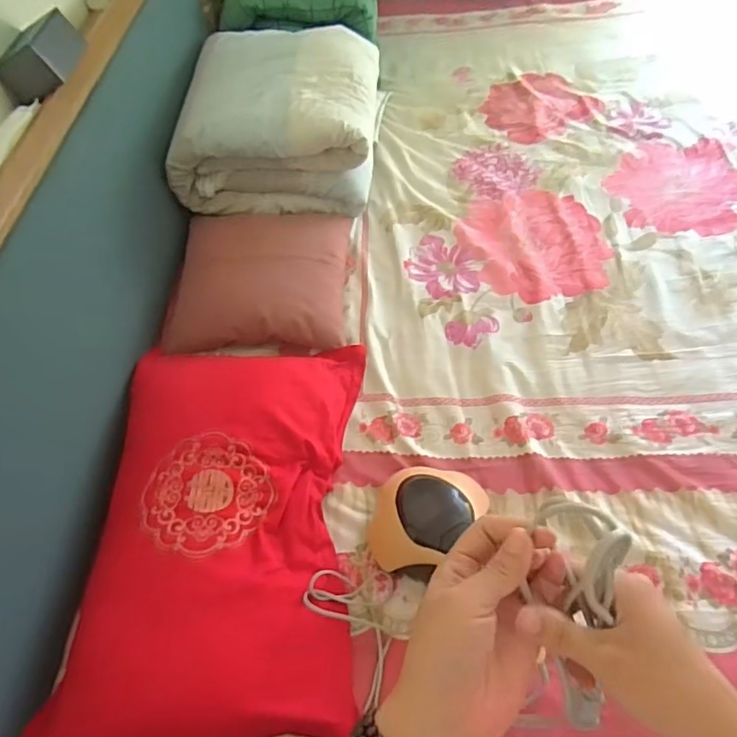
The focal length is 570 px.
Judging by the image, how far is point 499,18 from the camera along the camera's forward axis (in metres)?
1.94

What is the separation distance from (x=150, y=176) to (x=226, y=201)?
0.566ft

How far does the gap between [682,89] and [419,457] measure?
53.27 inches

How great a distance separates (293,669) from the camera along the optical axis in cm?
79.0

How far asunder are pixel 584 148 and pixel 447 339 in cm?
72.8

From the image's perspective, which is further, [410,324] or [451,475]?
[410,324]

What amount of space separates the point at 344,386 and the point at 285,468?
225 millimetres

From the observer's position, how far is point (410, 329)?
119.8 cm

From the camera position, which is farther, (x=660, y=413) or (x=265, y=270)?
(x=265, y=270)

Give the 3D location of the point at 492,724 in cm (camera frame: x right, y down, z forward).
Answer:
(6.3, 18.2, 29.3)

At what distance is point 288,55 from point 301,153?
0.30 meters

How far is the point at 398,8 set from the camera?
6.602 feet

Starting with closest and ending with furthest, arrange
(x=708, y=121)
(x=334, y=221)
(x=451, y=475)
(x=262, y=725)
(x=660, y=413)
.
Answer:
(x=262, y=725)
(x=451, y=475)
(x=660, y=413)
(x=334, y=221)
(x=708, y=121)

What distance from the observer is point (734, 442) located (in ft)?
3.24

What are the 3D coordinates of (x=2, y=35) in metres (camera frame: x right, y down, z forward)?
(-0.613, -0.557, 0.960)

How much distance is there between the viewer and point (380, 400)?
1106 mm

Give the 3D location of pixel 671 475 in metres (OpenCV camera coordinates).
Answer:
(0.515, 0.182, 0.975)

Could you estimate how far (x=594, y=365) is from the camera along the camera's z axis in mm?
1122

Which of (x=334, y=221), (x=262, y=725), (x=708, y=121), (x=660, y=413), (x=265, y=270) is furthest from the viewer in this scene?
(x=708, y=121)

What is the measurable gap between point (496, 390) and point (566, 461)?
186mm

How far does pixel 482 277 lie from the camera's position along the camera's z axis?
4.147 feet

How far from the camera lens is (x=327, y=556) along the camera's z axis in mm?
904

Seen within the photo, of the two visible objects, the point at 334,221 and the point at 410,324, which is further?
the point at 334,221
